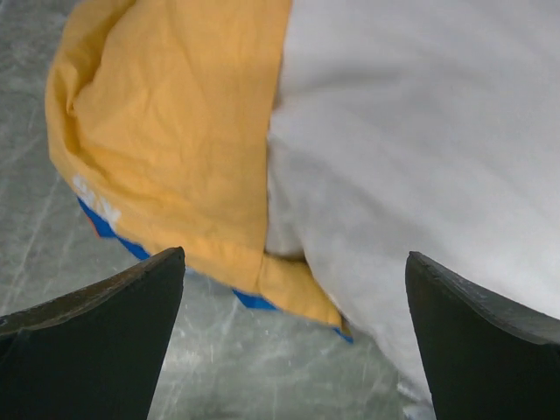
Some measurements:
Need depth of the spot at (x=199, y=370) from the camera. About 432 mm.
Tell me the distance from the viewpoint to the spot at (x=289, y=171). Depth: 235 mm.
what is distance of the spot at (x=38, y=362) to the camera It's roughly 72 mm from the lens.
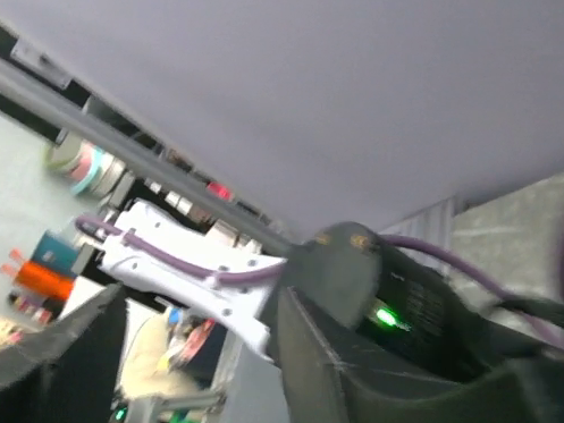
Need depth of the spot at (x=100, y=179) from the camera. About 2932 mm.
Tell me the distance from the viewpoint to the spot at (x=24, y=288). Depth: 2512 mm.
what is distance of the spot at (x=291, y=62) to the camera It's roughly 639 mm from the lens.
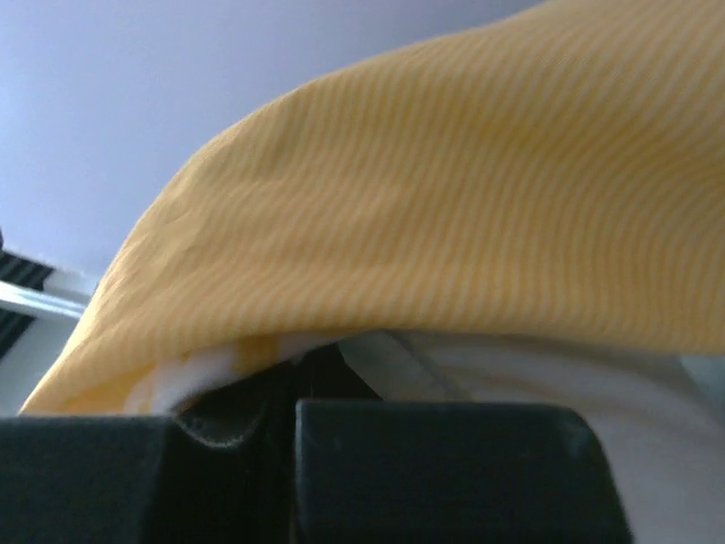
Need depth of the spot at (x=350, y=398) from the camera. About 89 mm.
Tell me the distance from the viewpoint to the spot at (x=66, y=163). Depth: 727 mm.
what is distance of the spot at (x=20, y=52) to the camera It's roughly 613 mm from the lens.
